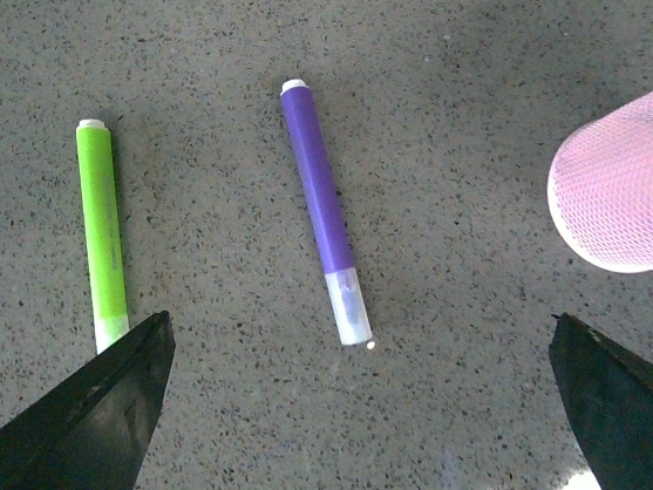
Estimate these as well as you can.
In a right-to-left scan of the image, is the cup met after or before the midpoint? Before.
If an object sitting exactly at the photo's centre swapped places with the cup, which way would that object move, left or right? Right.
